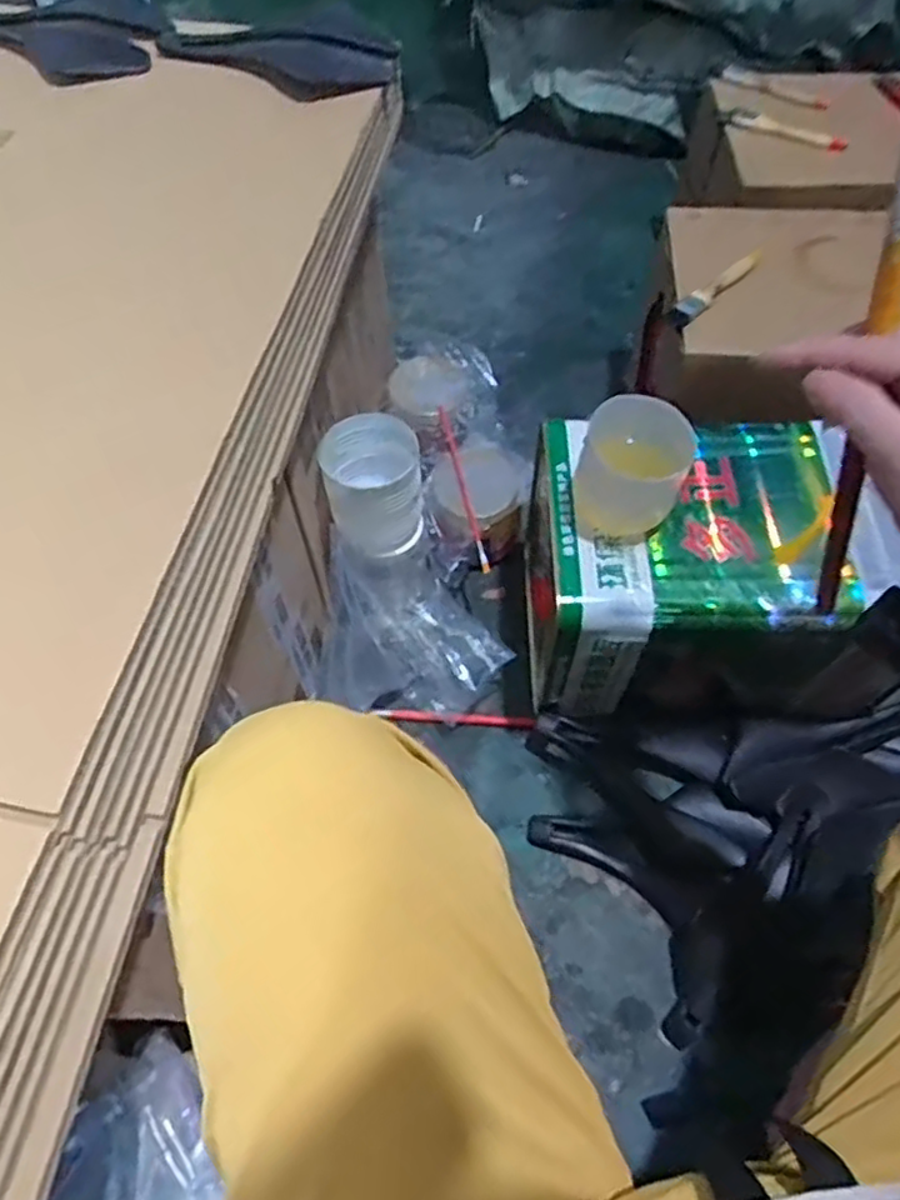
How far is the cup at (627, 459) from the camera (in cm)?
66.3
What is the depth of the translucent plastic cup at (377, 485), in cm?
77.5
